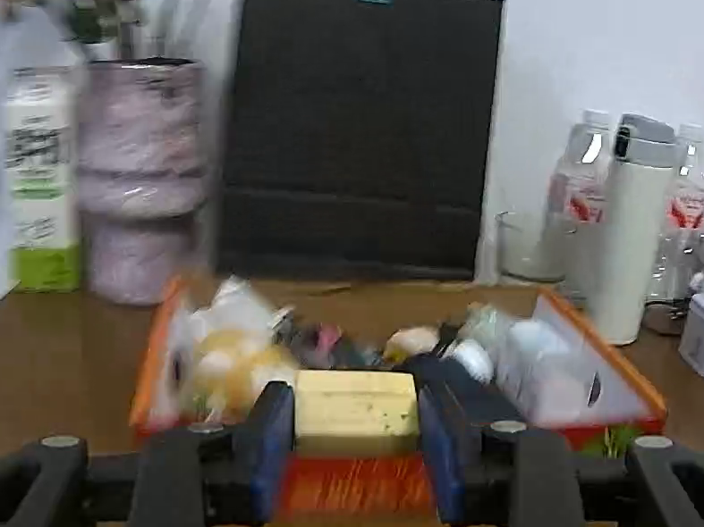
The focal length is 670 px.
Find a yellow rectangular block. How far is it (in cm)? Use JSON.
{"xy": [357, 412], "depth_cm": 13.9}
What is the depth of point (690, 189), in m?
0.70
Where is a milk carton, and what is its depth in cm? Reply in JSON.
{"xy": [39, 182], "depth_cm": 60.6}
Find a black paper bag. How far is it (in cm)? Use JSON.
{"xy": [361, 138], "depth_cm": 60.6}
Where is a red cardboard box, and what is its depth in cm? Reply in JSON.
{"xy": [352, 481], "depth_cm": 35.4}
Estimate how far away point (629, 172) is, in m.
0.59
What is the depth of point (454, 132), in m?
0.60
